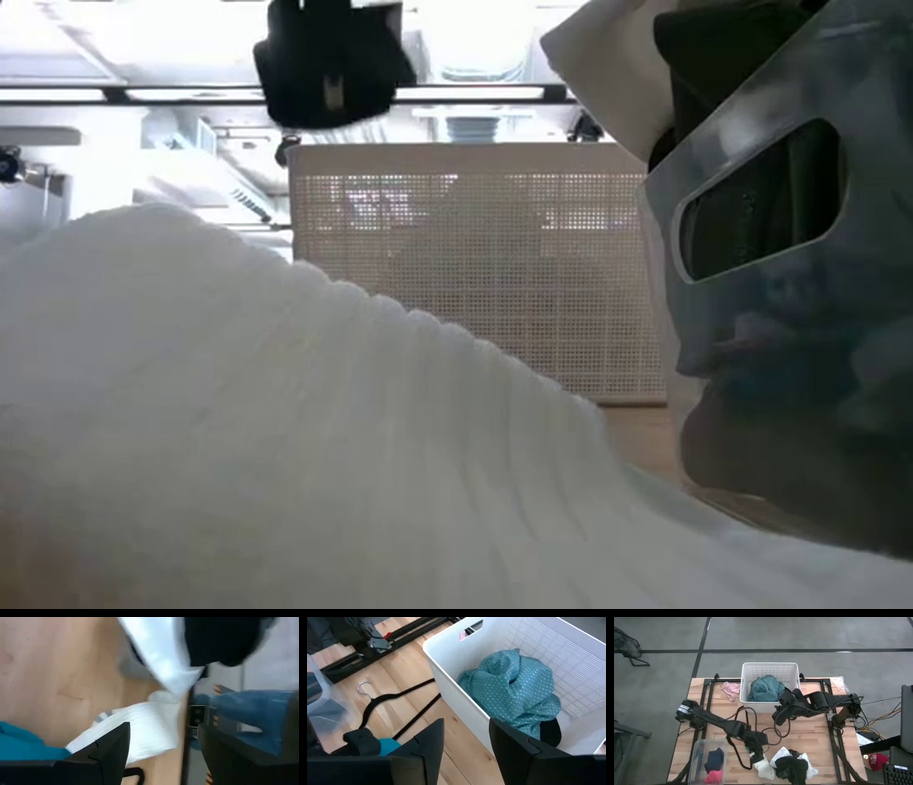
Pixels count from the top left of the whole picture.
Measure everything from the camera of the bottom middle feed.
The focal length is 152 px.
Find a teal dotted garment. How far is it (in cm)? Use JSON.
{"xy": [517, 687], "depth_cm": 28.2}
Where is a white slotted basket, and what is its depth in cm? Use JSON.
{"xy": [447, 663], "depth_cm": 40.5}
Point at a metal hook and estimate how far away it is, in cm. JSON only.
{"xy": [369, 695], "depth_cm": 50.4}
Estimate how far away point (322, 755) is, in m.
0.20
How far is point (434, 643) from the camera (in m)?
0.33
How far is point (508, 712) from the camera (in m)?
0.29
